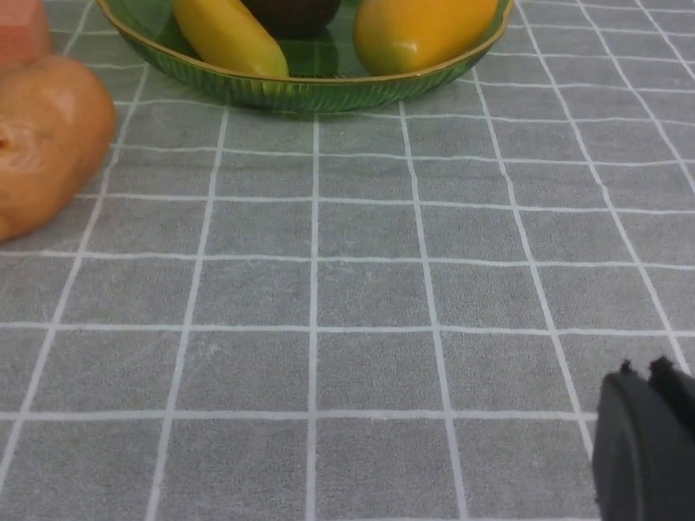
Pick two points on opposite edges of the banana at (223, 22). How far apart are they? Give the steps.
Physical span ≈ 4.0 cm
Edges: (186, 40), (249, 11)
Apparent span = √((249 − 186)² + (40 − 11)²) = 69 px
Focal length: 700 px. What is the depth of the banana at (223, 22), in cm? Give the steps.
Distance = focal length × physical span / apparent span = 700 × 4.0 / 69 = 40.6 cm
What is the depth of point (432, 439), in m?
0.25
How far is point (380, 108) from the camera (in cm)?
39.3
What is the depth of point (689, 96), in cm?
42.8
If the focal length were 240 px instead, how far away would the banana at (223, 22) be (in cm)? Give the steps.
Distance = focal length × physical span / apparent span = 240 × 4.0 / 69 = 13.9 cm
